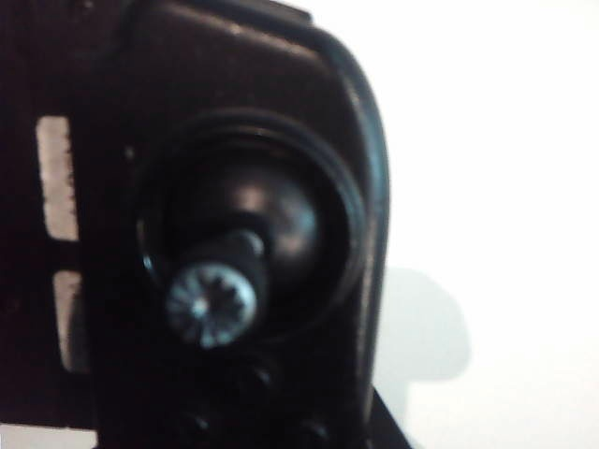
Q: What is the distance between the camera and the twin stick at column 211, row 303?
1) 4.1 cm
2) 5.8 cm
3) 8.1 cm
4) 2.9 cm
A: 2
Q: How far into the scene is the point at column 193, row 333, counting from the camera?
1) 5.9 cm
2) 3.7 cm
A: 1
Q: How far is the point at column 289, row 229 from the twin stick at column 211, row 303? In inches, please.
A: 0.6 in
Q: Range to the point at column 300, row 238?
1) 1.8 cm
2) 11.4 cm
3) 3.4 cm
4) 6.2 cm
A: 4
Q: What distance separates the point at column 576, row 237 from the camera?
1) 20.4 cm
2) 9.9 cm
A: 2
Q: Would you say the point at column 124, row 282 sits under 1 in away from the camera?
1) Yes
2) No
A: 2
